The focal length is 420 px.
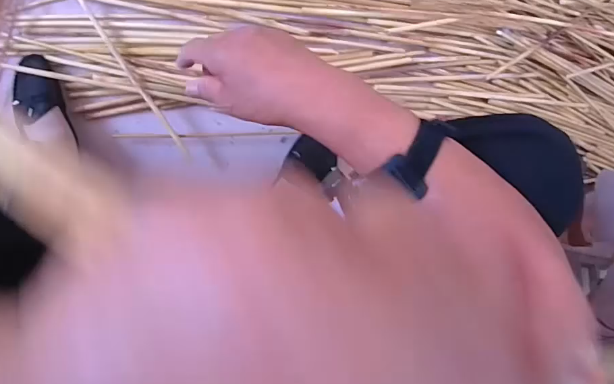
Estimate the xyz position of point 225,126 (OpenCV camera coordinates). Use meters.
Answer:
(-0.125, -0.098, 0.618)

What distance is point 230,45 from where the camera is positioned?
292 mm

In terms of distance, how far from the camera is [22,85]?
497mm

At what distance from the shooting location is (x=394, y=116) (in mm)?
285

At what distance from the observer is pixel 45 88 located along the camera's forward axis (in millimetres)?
510

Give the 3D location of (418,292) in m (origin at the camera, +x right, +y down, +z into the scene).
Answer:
(0.109, 0.102, 0.393)

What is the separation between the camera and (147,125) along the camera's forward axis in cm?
57.5

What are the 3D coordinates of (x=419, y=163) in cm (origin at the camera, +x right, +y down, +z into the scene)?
(7.8, -1.8, 28.3)

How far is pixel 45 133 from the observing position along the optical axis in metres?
0.52

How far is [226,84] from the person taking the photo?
29.8cm

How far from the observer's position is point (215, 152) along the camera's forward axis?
0.63m

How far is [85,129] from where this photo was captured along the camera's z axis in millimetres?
567
